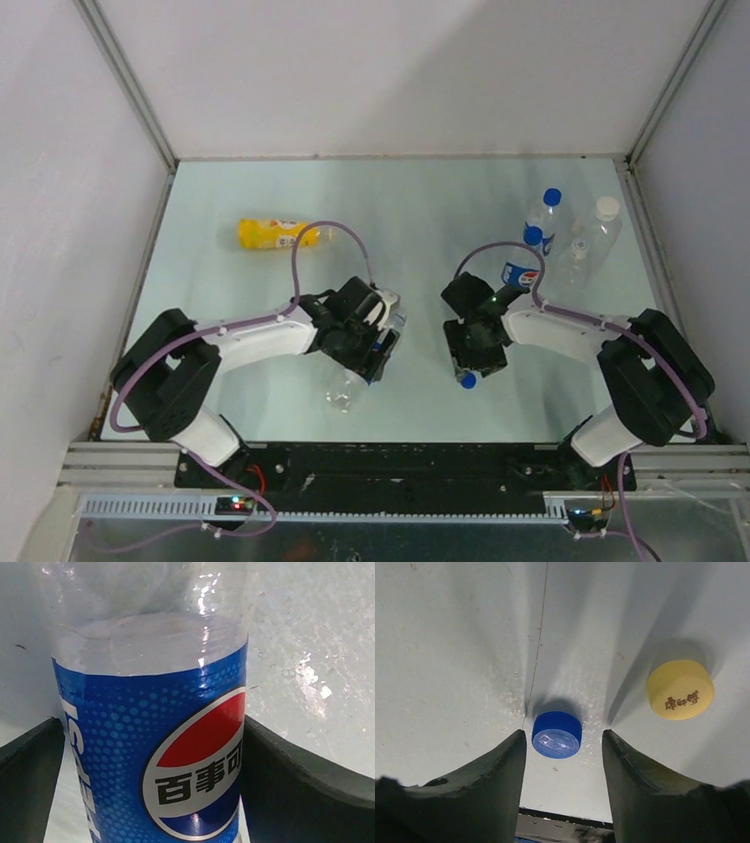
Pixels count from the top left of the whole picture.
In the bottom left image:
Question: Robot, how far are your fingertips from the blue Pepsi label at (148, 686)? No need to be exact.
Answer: 6 cm away.

